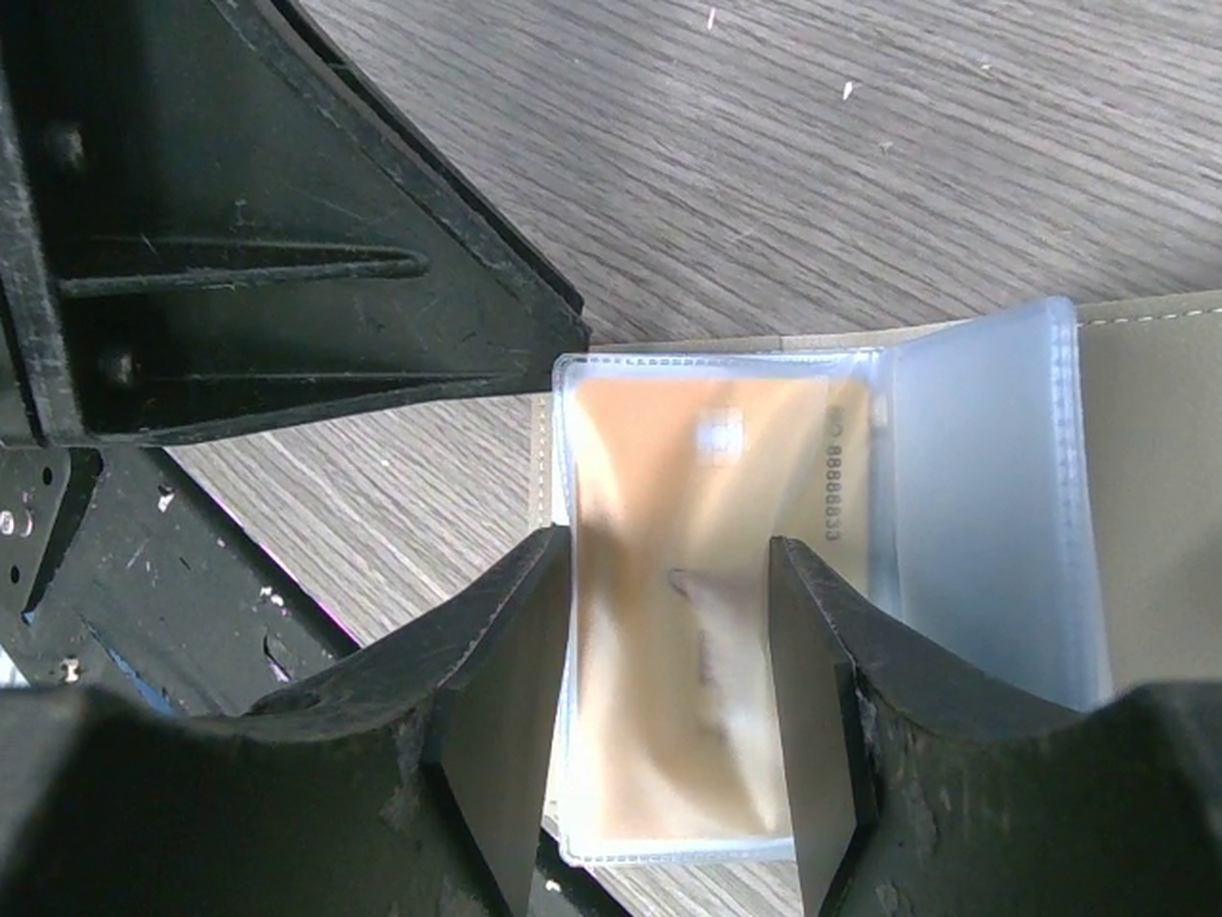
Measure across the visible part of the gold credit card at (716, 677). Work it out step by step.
Physical size ≈ 8.6 cm
Edge pixels: (716, 379), (716, 839)
Apparent size = 839 - 379 = 460 px
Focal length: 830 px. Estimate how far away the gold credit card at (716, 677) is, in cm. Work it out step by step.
Distance = focal length · physical size / apparent size = 830 · 8.6 / 460 = 15.5 cm
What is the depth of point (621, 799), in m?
0.15
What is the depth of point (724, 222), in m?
0.17
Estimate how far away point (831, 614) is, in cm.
10.1
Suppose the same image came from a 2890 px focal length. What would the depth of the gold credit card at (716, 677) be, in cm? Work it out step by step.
Distance = focal length · physical size / apparent size = 2890 · 8.6 / 460 = 54.0 cm
